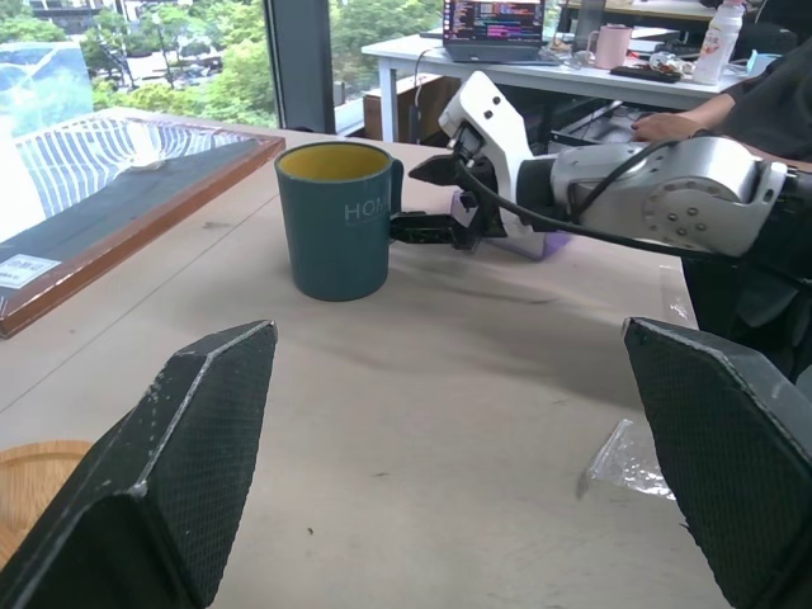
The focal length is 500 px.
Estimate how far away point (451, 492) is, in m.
0.23
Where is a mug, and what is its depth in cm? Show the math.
Pixel: (345, 234)
Endpoints: (339, 142), (339, 300)
Size in the image = 300 − 142 = 158 px
Real size ≈ 10.8 cm
Depth = focal length × real size / size in the image = 500 × 10.8 / 158 = 34.2 cm
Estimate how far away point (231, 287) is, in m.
0.37
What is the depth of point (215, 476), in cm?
7.1
